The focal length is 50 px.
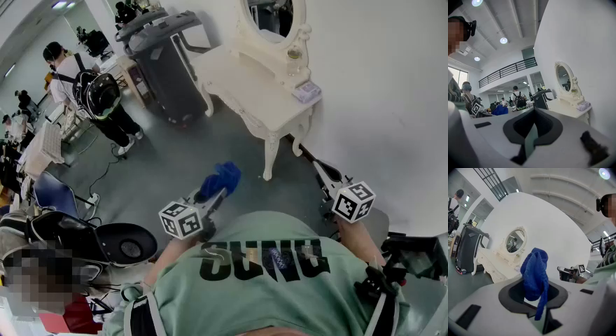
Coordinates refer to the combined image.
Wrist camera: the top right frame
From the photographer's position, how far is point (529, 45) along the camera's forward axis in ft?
11.731

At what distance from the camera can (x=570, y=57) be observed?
542mm

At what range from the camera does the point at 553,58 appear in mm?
1073

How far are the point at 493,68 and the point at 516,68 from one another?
2275 millimetres

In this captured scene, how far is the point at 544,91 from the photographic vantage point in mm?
1533

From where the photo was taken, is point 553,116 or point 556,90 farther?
point 556,90

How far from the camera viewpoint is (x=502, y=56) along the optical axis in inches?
143.63

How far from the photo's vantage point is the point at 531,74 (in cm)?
343.7

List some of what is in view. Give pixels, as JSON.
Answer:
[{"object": "mirror", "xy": [563, 78]}]

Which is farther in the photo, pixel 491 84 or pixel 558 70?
pixel 491 84

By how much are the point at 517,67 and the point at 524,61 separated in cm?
67.4

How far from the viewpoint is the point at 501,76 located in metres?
3.651

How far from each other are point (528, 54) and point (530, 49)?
47.2cm

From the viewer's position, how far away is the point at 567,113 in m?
0.497

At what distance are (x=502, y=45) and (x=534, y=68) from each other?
12.389 feet

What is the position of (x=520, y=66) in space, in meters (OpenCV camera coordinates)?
(-0.826, -1.287, 3.571)

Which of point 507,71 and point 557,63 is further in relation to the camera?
point 507,71

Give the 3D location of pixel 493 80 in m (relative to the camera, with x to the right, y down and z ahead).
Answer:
(-3.319, -0.324, 3.691)
